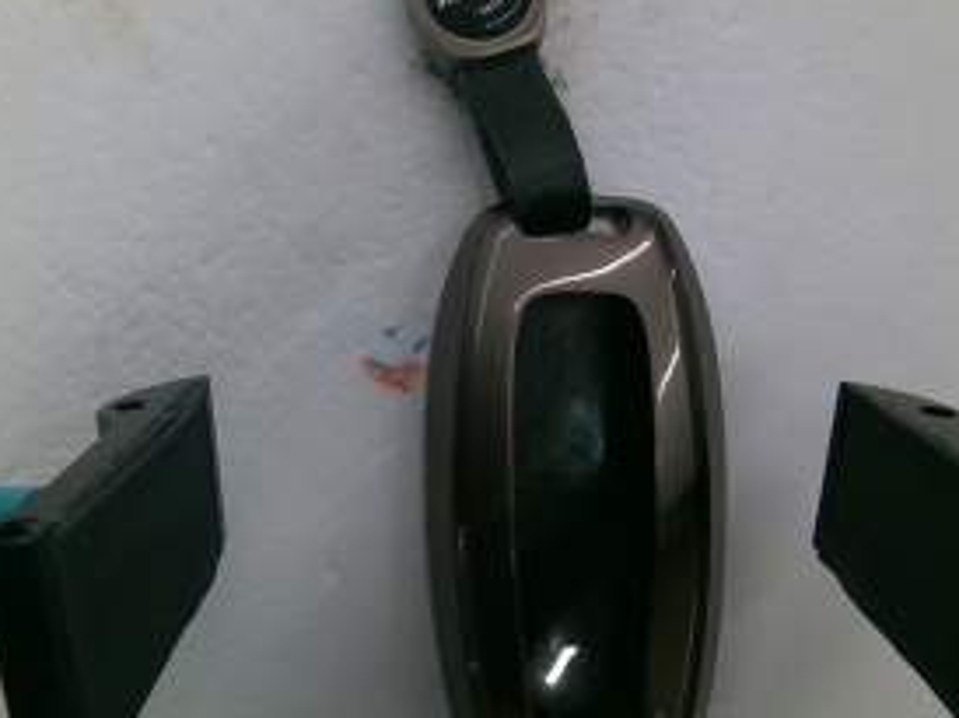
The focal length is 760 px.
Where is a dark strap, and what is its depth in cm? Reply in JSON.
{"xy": [530, 141], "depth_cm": 11.0}
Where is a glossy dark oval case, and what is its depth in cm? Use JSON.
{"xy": [575, 404], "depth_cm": 10.4}
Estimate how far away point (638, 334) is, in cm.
10.2
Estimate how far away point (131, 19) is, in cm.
12.2
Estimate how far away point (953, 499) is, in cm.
7.3
